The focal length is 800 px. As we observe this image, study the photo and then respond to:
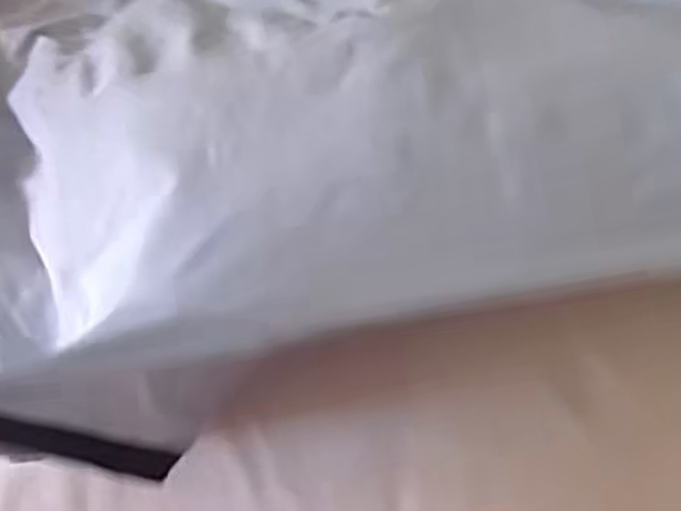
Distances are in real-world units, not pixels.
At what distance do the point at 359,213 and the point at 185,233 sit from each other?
77mm

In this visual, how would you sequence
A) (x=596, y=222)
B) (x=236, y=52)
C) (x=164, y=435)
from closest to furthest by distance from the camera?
(x=164, y=435)
(x=596, y=222)
(x=236, y=52)

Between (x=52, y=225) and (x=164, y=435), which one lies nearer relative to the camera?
(x=164, y=435)

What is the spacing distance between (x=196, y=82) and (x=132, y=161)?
0.052 meters

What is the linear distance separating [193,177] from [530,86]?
16.4cm

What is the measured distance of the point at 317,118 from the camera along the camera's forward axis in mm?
386

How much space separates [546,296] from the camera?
14.56 inches

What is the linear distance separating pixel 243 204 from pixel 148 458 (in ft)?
0.379

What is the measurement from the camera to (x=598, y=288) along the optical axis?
1.214ft

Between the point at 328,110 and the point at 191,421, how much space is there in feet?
0.514

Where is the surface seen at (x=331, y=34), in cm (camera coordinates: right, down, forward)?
(-0.3, -11.6, 42.0)

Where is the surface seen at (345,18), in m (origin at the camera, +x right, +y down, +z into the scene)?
(0.005, -0.128, 0.434)

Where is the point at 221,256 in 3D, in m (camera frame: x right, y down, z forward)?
(-0.049, 0.000, 0.354)

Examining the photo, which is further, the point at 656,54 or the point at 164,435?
the point at 656,54

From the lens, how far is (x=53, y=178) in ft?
1.488

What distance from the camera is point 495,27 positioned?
1.304 feet

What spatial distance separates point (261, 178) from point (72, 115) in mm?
133

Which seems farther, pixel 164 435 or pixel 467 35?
pixel 467 35

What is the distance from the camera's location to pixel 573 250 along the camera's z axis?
0.365 metres

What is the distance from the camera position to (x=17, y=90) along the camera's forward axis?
50.3 cm

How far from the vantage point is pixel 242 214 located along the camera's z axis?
36.5 cm

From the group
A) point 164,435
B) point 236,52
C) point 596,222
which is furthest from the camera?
point 236,52

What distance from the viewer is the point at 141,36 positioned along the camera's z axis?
1.599 feet
